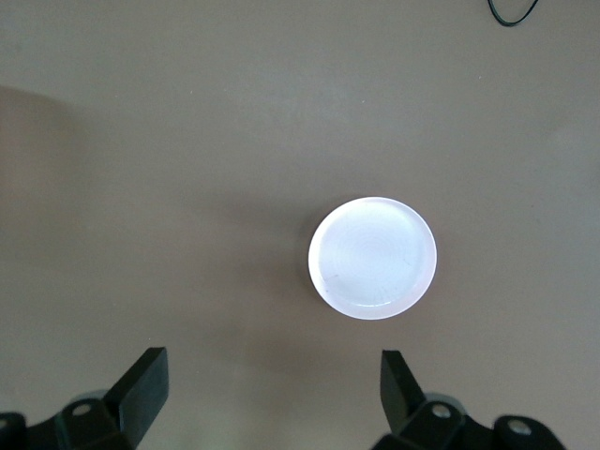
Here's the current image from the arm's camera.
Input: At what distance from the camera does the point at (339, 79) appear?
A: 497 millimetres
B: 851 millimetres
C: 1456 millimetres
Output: A: 497 millimetres
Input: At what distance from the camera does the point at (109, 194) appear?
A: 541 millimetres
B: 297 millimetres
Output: A: 541 millimetres
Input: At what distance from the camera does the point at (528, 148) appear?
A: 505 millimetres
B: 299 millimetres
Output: A: 505 millimetres
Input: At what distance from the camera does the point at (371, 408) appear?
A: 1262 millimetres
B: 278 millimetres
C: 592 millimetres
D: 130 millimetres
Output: C: 592 millimetres
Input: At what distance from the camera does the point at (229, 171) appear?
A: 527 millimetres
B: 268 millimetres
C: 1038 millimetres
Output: A: 527 millimetres
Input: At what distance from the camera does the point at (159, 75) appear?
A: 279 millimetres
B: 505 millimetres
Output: B: 505 millimetres
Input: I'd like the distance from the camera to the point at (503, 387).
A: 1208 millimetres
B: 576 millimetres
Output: B: 576 millimetres
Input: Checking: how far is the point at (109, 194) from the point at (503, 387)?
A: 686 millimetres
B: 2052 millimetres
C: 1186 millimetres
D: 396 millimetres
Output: A: 686 millimetres
